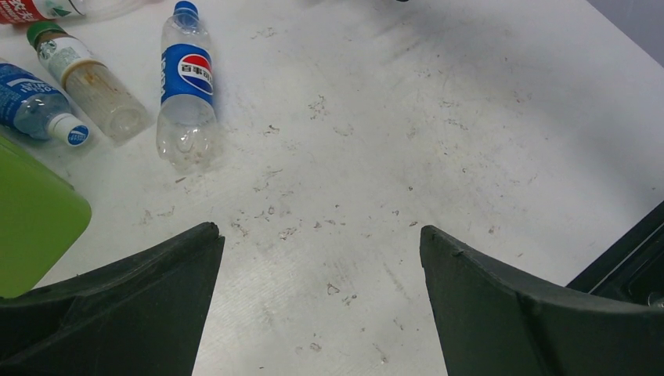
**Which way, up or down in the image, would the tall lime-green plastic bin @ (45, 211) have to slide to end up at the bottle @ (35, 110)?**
up

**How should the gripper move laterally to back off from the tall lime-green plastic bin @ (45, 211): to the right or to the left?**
right

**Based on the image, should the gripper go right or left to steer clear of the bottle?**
right

